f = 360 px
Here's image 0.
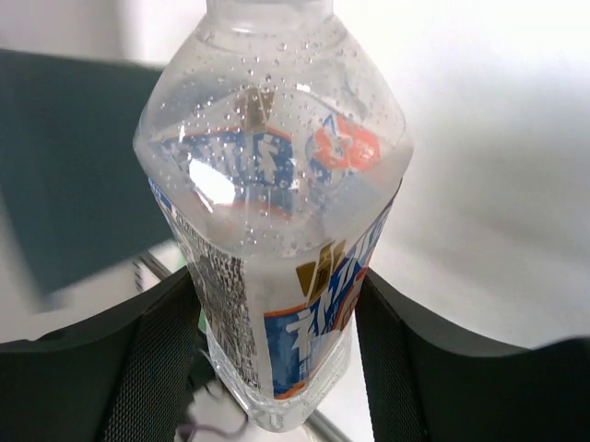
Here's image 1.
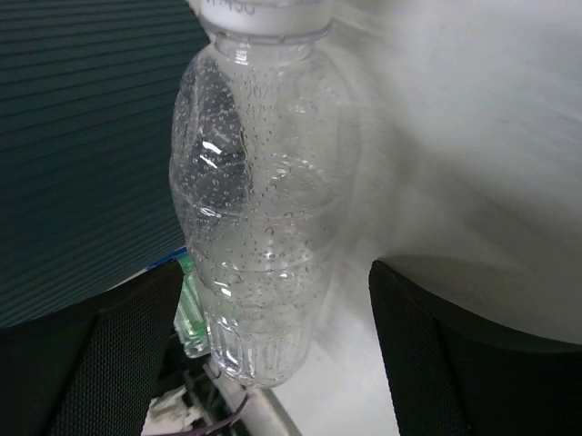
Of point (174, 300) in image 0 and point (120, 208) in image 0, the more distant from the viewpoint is point (120, 208) in image 0.
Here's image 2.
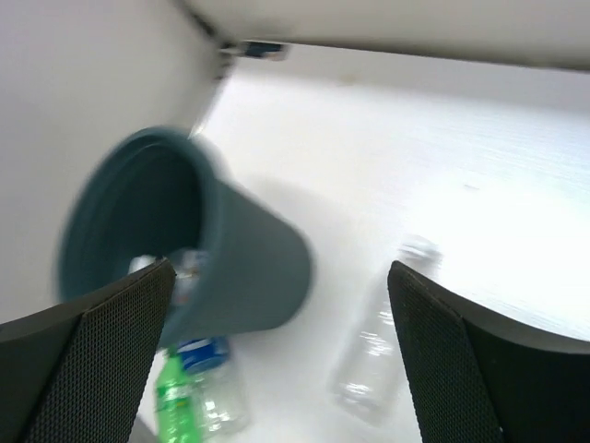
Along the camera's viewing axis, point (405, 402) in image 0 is 8.0 cm out.
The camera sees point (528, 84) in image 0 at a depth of 22.9 cm.
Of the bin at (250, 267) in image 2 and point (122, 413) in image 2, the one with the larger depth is the bin at (250, 267) in image 2.
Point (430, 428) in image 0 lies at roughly 7.1 cm from the camera.
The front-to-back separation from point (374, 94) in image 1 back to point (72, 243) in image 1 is 4.9 cm.
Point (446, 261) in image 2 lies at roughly 43.2 cm from the camera.
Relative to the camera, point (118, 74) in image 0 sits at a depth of 28.3 cm.
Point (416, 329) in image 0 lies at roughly 8.1 cm from the camera.
